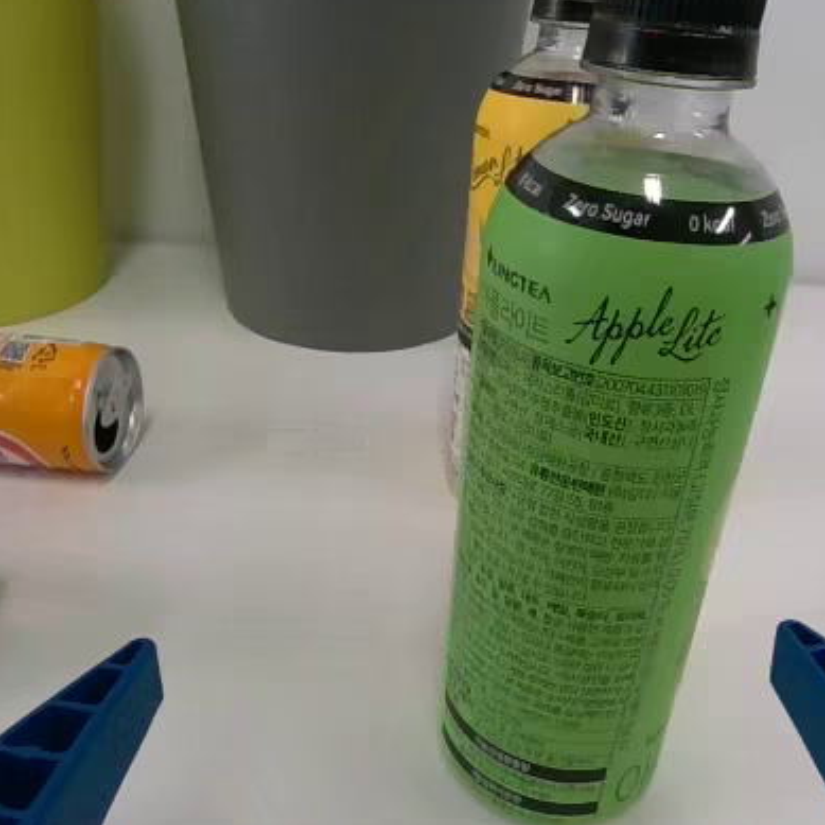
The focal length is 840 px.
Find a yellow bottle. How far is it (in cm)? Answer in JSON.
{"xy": [510, 134], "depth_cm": 26.9}
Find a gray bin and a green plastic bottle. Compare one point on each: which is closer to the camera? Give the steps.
Gray bin: pixel (342, 104), depth: about 39.4 cm
Green plastic bottle: pixel (611, 476), depth: about 16.3 cm
Comparison: 16.3 < 39.4
Closer to the camera: green plastic bottle
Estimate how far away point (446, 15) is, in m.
0.39
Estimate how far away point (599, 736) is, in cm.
20.0
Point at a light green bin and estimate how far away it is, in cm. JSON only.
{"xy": [28, 83], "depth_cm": 42.0}
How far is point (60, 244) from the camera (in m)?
0.47
